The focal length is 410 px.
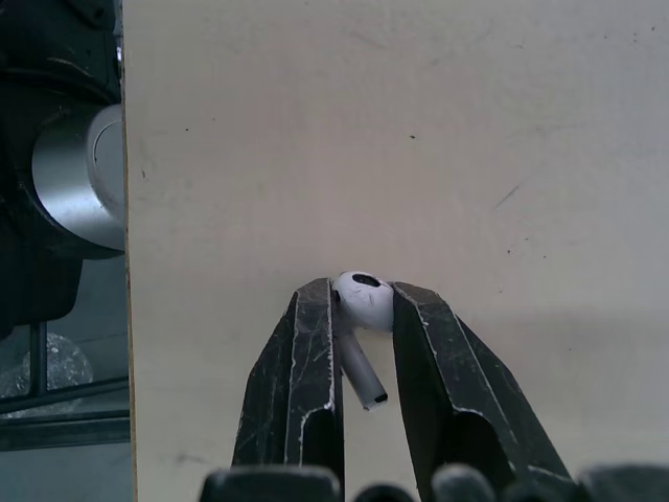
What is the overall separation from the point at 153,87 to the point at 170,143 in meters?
0.016

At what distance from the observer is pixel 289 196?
0.103m

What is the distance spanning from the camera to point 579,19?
0.325 ft

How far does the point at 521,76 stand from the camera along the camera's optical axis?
10.0cm

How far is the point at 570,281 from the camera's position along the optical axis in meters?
0.096

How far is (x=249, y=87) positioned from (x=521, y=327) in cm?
9.0

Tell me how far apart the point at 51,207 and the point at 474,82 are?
0.229 meters

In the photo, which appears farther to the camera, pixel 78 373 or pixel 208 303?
pixel 78 373

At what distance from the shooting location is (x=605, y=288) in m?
0.095

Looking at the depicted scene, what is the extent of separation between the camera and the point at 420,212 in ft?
0.329

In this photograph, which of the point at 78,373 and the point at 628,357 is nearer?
the point at 628,357

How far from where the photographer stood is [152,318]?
0.344 feet

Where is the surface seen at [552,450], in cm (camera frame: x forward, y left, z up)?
(5.6, -3.0, -2.8)

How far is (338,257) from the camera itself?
101 millimetres

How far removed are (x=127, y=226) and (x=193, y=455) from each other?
62mm

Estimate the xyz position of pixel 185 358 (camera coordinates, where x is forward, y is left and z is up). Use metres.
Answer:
(0.104, 0.038, -0.027)

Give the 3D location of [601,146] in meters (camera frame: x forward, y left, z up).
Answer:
(0.097, -0.063, 0.025)

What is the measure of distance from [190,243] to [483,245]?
0.073 metres

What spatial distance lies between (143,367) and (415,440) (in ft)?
0.233

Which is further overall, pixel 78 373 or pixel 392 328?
pixel 78 373

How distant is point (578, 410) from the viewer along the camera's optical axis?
3.68 inches
